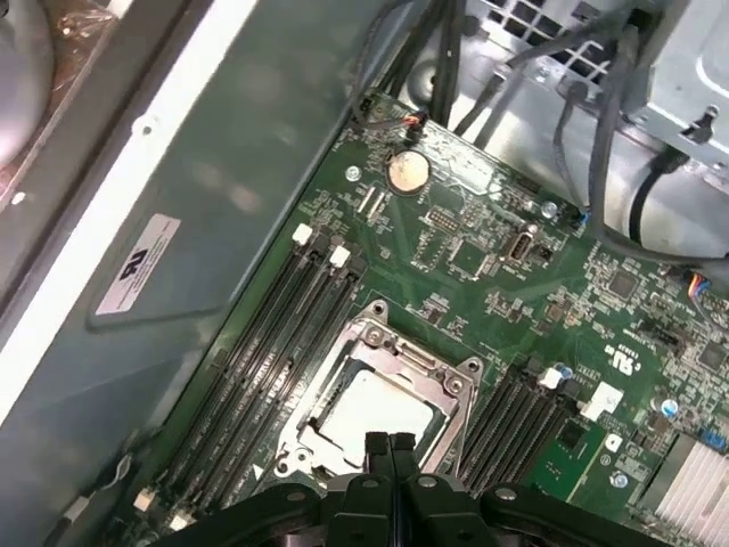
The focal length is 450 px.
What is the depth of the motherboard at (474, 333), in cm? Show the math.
True span ≈ 25.3 cm
Endpoints: (220, 334), (718, 333)
Apparent span = √((718 − 220)² + (334 − 333)²) = 498 px
Distance from the camera = focal length × true span / apparent span = 450 × 25.3 / 498 = 22.9 cm
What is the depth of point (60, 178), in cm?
8.0
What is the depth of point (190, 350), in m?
0.209
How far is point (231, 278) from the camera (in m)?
0.205
